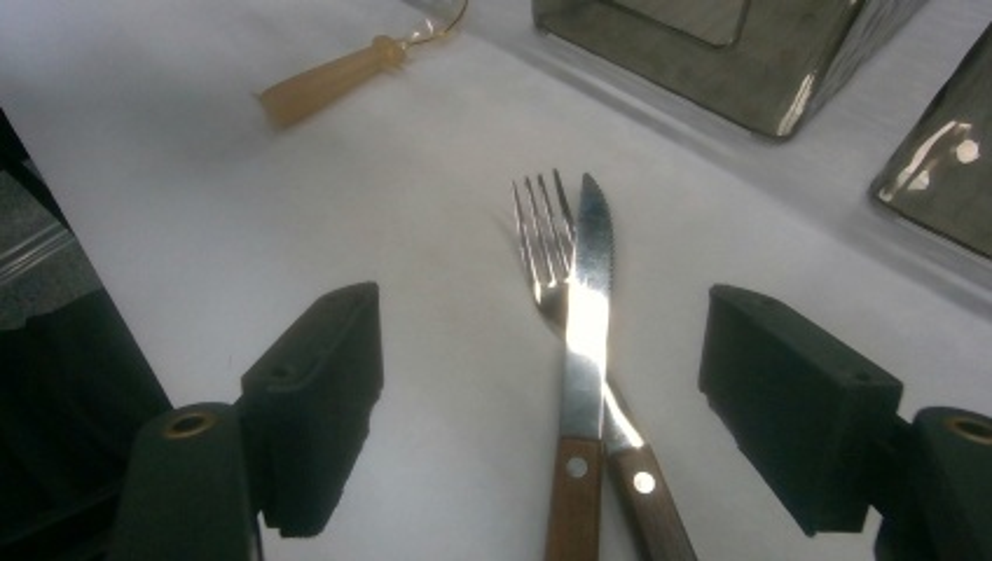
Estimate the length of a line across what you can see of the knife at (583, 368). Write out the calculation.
True size ≈ 1.3 cm
Edges: (564, 368), (604, 370)
Size in the image = sqrt((604 - 564)^2 + (370 - 368)^2) = 40 px
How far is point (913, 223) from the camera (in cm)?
19.1
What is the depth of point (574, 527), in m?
0.138
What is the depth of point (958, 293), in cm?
17.5
